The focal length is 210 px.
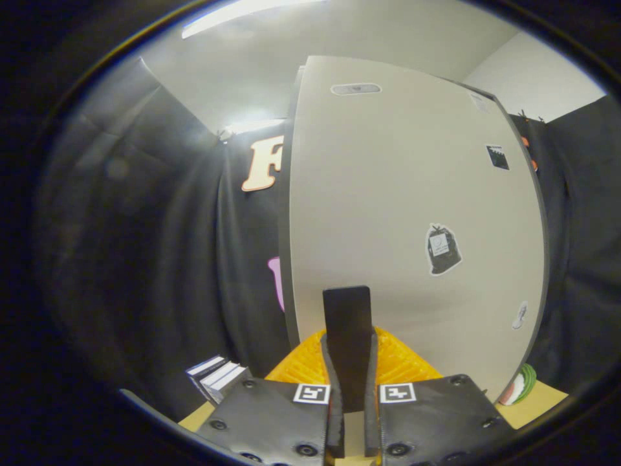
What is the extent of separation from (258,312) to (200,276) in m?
0.29

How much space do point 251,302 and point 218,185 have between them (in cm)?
61.8

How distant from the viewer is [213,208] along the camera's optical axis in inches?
35.20

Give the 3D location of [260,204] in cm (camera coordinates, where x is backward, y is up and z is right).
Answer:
(-85.9, 13.5, -21.1)

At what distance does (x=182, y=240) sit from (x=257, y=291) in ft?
1.27

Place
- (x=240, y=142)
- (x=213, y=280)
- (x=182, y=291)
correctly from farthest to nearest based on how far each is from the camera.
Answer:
(x=240, y=142), (x=213, y=280), (x=182, y=291)

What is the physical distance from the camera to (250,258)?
82.5 centimetres

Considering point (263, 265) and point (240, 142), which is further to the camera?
point (240, 142)

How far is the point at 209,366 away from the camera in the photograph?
0.41m

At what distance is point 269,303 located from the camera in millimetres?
779

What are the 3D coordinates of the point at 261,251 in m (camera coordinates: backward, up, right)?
(-0.822, -0.081, -0.195)

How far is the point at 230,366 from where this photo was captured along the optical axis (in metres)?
0.44

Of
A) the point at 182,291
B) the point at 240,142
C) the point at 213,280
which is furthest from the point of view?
the point at 240,142

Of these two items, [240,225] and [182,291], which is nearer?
[182,291]

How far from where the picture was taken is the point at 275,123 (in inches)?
38.12

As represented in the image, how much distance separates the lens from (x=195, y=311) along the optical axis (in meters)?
0.71

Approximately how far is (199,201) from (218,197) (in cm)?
10.5

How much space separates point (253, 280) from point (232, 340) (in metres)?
0.34

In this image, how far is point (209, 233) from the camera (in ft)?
2.80

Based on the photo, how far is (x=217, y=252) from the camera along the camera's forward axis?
85.8 centimetres

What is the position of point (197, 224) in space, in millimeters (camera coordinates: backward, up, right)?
(-817, 46, -488)

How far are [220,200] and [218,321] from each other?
0.60 metres
